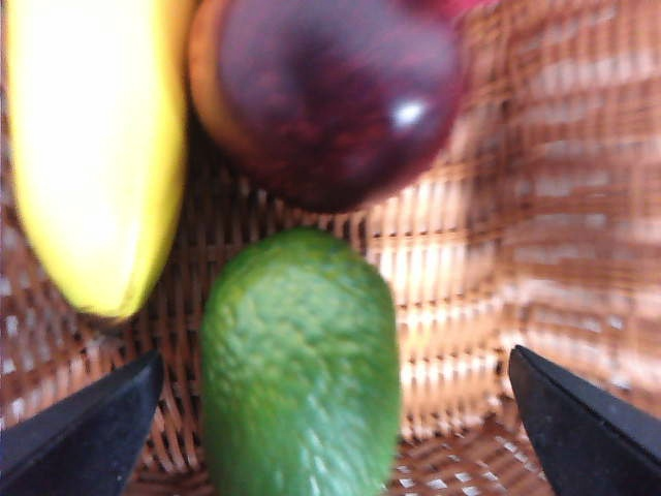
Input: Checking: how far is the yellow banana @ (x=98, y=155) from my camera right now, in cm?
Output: 10.6 cm
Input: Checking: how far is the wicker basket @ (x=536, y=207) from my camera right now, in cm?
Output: 15.0 cm
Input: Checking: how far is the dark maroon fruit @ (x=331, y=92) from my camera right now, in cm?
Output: 9.1 cm
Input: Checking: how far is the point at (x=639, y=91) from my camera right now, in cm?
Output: 12.0 cm
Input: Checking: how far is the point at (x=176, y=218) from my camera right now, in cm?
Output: 12.2 cm
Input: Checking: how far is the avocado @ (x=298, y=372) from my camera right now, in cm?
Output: 10.2 cm
